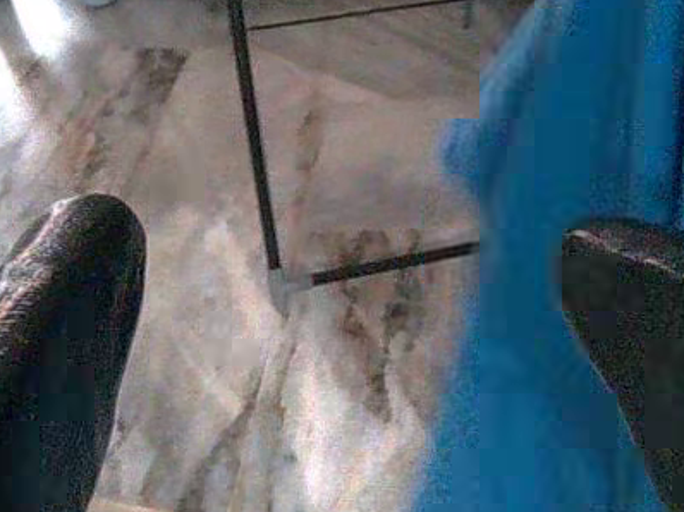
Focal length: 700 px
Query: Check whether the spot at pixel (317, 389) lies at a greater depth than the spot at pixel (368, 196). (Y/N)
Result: N
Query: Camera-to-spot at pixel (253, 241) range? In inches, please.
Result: 38.7
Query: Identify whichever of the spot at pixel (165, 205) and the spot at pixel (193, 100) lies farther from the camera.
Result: spot at pixel (193, 100)
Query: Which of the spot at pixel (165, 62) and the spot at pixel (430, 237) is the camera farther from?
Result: spot at pixel (165, 62)
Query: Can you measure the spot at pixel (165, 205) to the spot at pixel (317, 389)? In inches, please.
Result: 14.7
